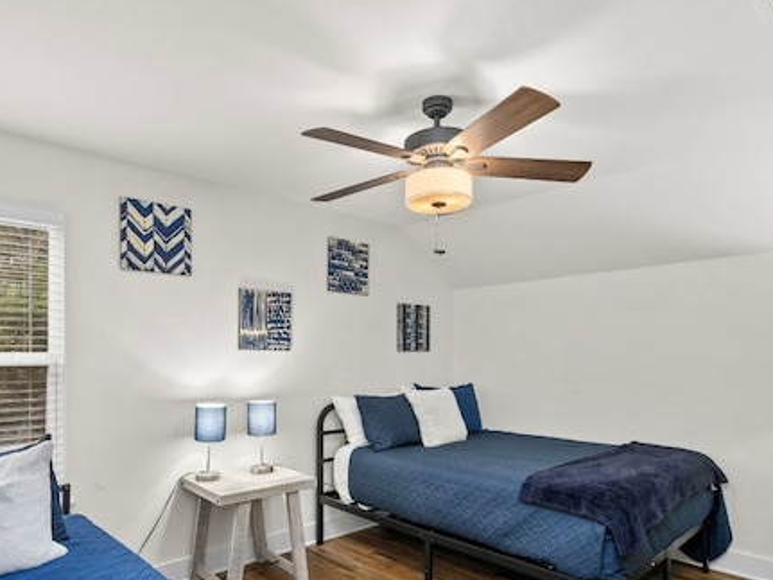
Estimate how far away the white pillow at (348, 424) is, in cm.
385.4
